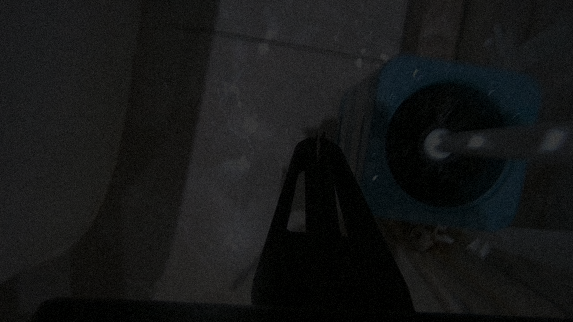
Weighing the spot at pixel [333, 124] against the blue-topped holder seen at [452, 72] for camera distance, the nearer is the blue-topped holder seen at [452, 72].
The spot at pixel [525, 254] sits 17.4 centimetres from the camera.
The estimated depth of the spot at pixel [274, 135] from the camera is 33.7 centimetres.
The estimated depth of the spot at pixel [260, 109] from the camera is 33.3 centimetres.
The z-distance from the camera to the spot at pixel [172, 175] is 33.9 centimetres.
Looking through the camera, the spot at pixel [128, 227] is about 34.7 centimetres away.
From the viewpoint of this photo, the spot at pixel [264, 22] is 32.1 centimetres away.
